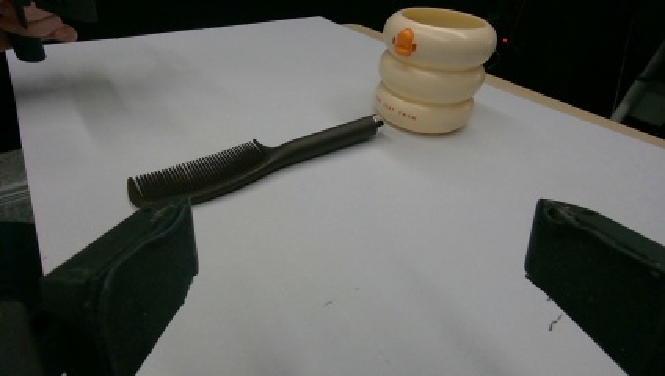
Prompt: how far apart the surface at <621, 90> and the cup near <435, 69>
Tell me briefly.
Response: Approximately 1.690 metres.

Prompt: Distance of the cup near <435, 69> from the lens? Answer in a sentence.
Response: I'd estimate 0.298 metres.

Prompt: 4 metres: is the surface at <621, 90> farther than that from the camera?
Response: No

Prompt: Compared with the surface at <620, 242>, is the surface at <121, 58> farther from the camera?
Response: Yes

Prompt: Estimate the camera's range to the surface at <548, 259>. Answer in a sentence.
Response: The surface at <548, 259> sits about 0.081 metres away.

